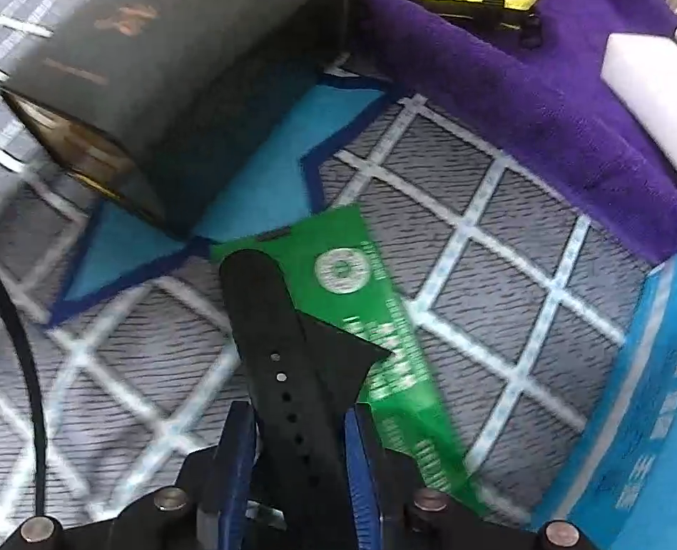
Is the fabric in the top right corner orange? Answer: No, it's purple.
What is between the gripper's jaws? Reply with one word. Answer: strap
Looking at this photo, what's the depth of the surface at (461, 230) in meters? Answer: 0.157 metres.
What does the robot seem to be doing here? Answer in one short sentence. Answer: It seems to be picking up or moving a black strap with holes in it.
